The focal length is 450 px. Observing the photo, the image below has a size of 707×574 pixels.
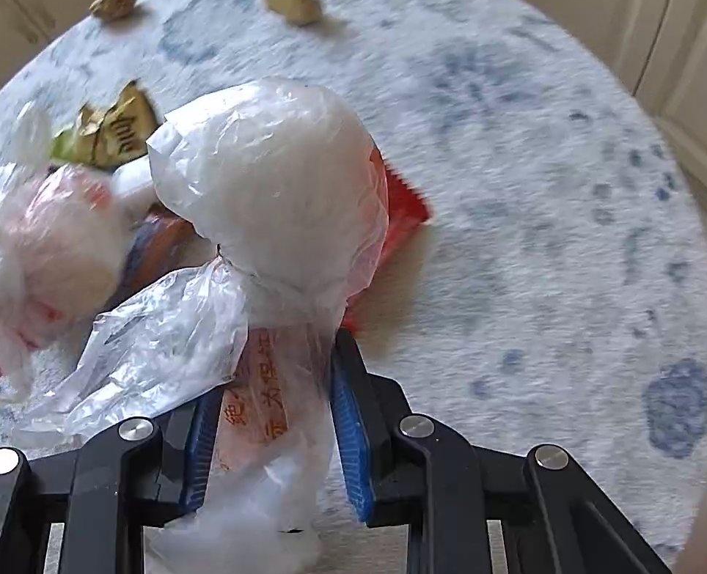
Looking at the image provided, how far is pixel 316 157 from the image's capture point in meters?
0.087

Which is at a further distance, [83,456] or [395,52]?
[395,52]

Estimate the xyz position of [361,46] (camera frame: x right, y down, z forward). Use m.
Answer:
(0.009, -0.129, 0.221)

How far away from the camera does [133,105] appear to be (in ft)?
0.629

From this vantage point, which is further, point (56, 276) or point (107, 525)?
point (56, 276)

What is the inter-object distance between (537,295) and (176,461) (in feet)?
0.470

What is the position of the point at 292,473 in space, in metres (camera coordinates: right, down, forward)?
(-0.015, 0.053, 0.119)

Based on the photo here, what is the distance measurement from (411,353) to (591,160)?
11.8 centimetres

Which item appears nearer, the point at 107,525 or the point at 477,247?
the point at 107,525

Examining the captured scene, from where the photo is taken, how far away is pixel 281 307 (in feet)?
0.332

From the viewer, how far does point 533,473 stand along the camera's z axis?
0.071 metres

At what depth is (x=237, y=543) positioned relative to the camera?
11.5 cm

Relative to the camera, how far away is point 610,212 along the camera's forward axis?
17.3cm

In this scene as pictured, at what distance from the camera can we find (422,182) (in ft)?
0.626

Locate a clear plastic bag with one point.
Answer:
(274,184)

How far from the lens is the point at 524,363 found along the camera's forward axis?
162mm

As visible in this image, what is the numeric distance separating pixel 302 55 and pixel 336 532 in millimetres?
233
